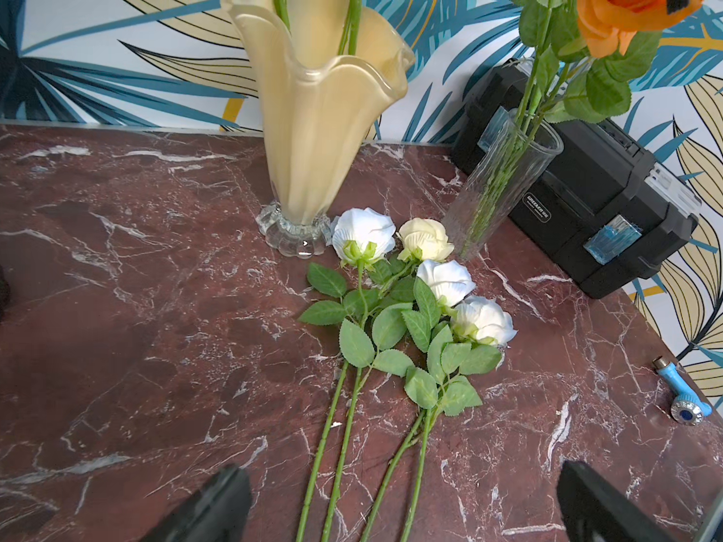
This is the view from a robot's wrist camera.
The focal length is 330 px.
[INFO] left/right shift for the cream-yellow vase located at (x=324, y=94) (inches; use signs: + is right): -2.3
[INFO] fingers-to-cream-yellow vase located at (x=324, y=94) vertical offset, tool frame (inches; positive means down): -3.9
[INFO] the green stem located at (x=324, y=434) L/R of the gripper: left
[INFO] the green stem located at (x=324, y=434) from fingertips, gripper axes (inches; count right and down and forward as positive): -2.9, 6.5, 6.2
